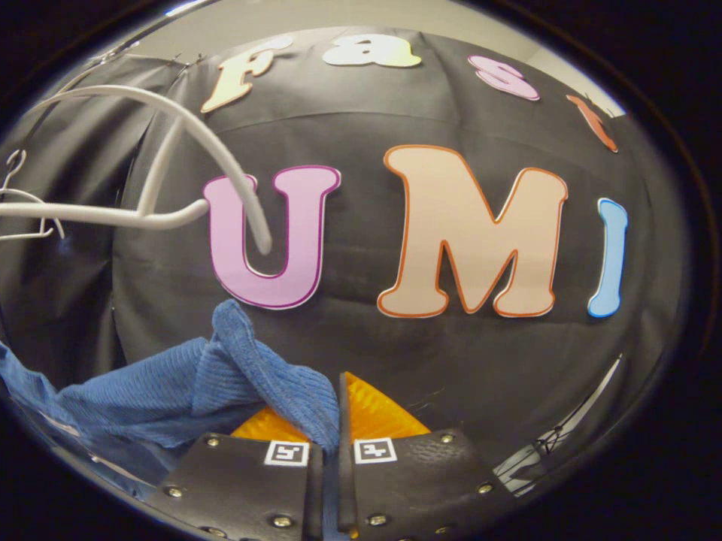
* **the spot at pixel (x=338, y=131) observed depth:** 35.2 cm
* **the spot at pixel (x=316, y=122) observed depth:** 35.7 cm
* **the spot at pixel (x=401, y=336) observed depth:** 35.9 cm
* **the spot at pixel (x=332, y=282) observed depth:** 36.5 cm
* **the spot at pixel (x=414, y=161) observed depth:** 31.9 cm
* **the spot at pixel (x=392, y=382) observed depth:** 36.2 cm
